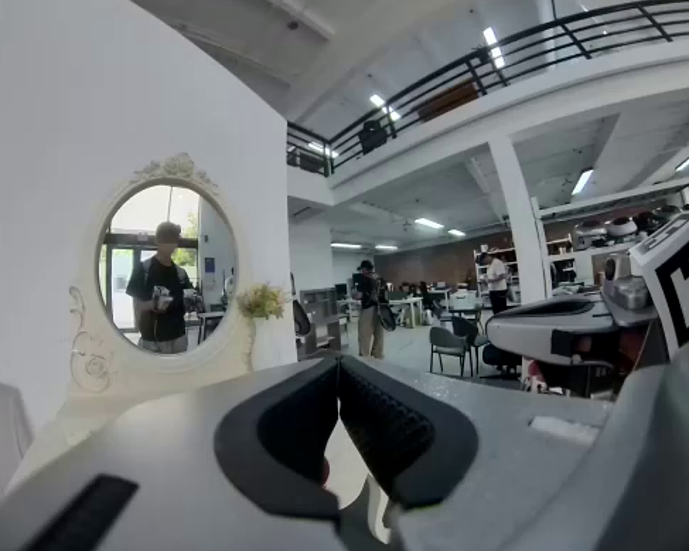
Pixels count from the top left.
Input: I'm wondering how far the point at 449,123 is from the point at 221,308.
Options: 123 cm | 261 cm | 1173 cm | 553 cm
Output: 261 cm
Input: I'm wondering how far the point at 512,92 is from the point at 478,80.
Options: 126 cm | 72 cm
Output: 72 cm
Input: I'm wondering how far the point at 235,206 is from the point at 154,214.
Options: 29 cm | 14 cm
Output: 29 cm
